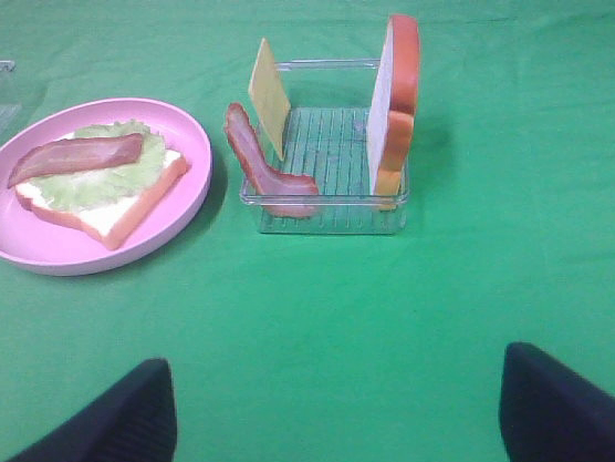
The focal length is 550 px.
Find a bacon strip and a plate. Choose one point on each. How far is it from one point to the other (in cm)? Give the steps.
Bacon strip: pixel (65, 155), depth ~ 50.4 cm
Plate: pixel (45, 248), depth ~ 46.2 cm
Difference in the image plane ~ 8.4 cm
Depth difference = 50.4 - 46.2 = 4.2 cm
Distance = sqrt(difference in the image plane**2 + depth difference**2) = sqrt(8.4**2 + 4.2**2) = 9.4 cm
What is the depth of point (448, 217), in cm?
46.5
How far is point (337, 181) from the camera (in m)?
0.502
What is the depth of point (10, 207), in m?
0.493
